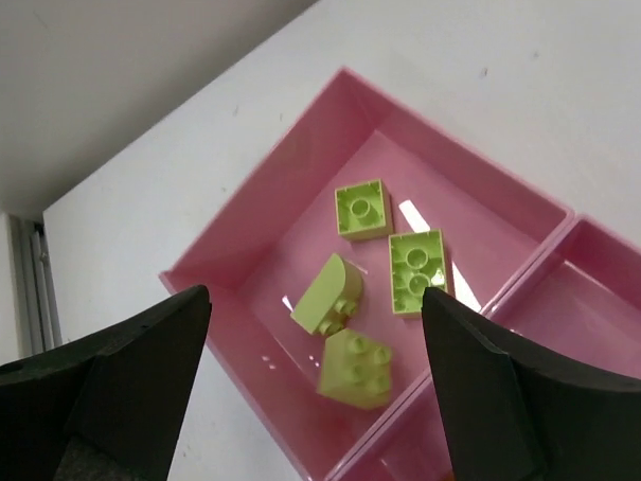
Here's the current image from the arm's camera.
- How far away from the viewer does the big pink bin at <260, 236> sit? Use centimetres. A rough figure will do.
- 29 cm, roughly.
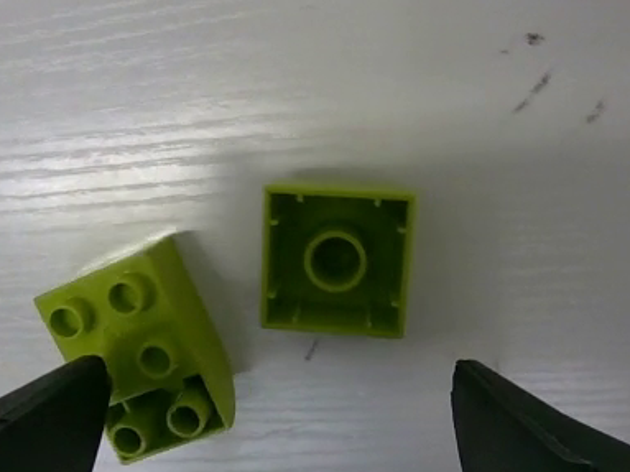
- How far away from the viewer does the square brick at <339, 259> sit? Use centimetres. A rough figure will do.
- 15 cm, roughly.
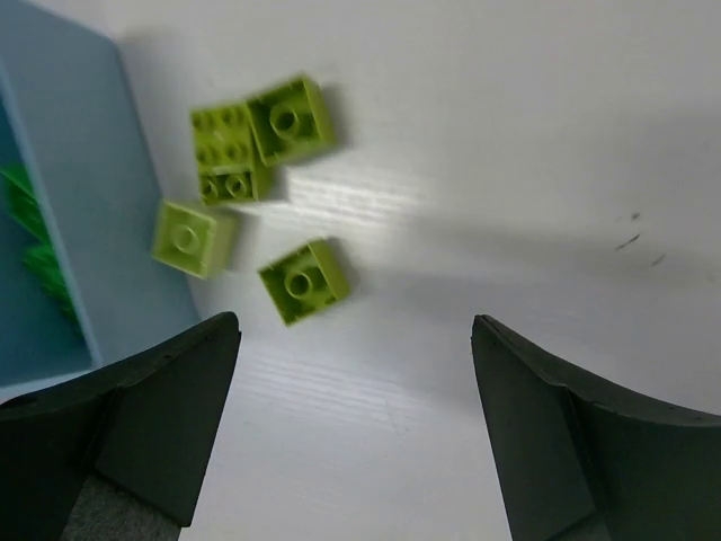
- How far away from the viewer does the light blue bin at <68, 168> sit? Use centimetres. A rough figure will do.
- 19 cm, roughly.
